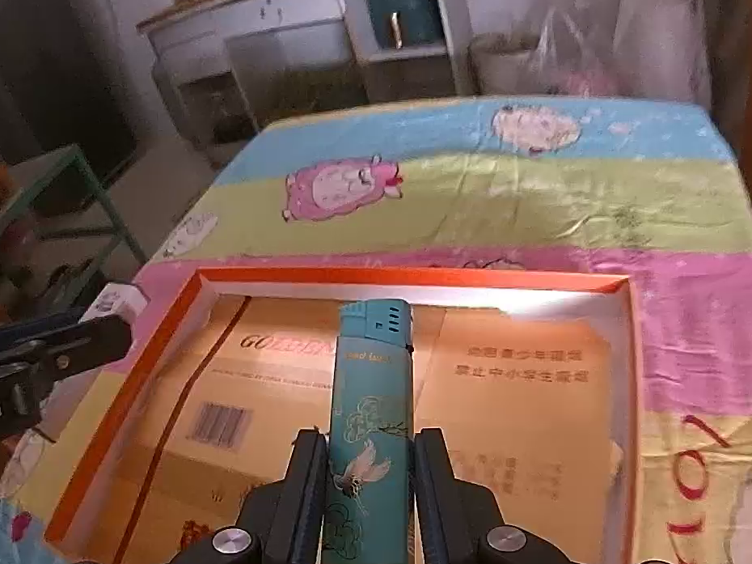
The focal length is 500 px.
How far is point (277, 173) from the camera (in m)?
0.512
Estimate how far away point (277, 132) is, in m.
0.600
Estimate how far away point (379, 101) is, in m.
1.704
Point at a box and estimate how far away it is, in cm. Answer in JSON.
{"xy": [524, 361], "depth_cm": 26.8}
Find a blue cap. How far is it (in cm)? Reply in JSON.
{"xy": [380, 320], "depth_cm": 14.9}
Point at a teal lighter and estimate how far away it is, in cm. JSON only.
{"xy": [371, 430], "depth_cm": 12.7}
